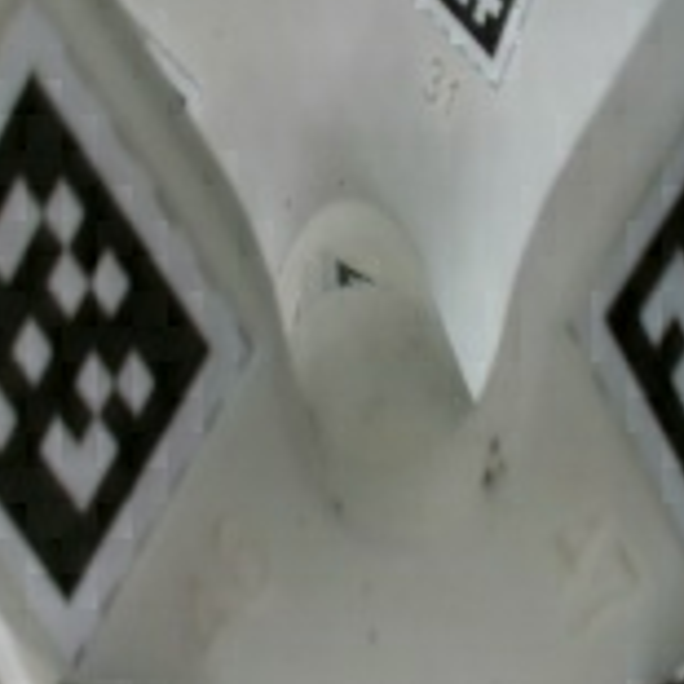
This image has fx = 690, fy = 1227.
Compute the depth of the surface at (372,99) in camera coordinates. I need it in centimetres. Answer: It's 17 centimetres away.
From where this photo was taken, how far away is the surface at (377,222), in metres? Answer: Roughly 0.17 metres from the viewpoint.
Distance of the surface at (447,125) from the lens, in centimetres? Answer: It's roughly 17 centimetres from the lens.
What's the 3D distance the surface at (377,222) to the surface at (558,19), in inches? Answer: Looks like 2 inches.
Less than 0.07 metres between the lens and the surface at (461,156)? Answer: No.
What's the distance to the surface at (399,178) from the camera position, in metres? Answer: Around 0.17 metres.
